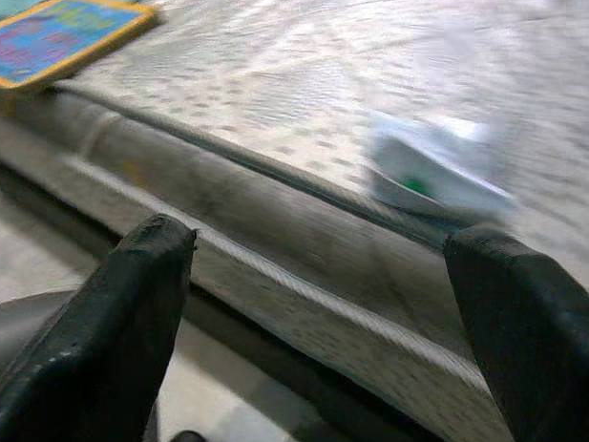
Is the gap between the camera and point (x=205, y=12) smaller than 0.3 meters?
No.
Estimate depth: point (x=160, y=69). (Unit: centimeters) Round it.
Point (x=160, y=69) sits about 37 centimeters away.
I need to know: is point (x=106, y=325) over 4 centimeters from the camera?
Yes.
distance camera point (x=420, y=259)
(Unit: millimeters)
Somewhere near 219 millimeters.
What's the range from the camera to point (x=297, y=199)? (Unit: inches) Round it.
I'd say 10 inches.
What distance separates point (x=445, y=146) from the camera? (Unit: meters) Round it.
The depth is 0.23 meters.
